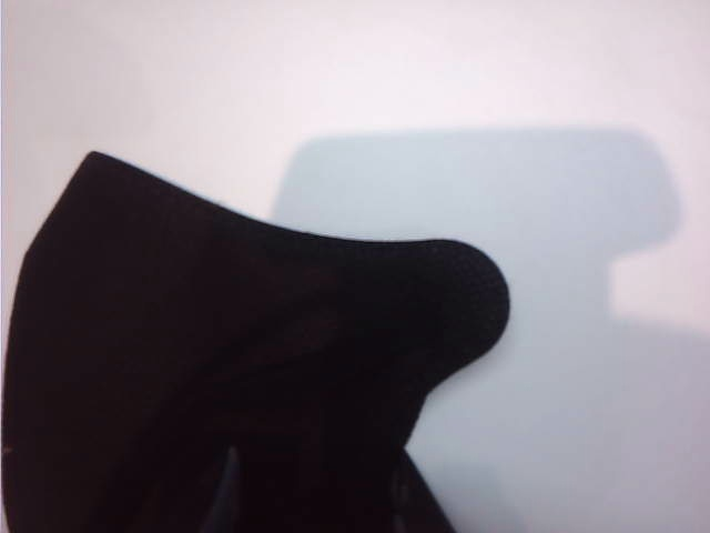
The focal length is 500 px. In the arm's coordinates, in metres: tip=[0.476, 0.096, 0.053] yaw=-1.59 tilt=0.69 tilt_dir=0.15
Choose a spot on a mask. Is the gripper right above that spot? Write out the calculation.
Mask: at (223, 332)
Going straight down, the gripper lands at: (321, 454)
Offset right in the image ~ -0.021 m
Offset up in the image ~ 0.024 m
Image right, in the arm's axes = (cos(yaw), sin(yaw)) = (cos(-1.59), sin(-1.59)) = (-0.019, -1.000)
Image up, in the arm's axes = (-sin(yaw), cos(yaw)) = (1.000, -0.019)
Move = offset right * image right + offset up * image up = -0.021 * (-0.019, -1.000) + 0.024 * (1.000, -0.019) = (0.024, 0.021) m
New position = tip + move = (0.476, 0.096) + (0.024, 0.021) = (0.500, 0.117) m
Length of the move = sqrt(0.024**2 + 0.021**2) = 0.032 m
Lined up (within 0.02 m)? 0.032 >= 0.02, so no
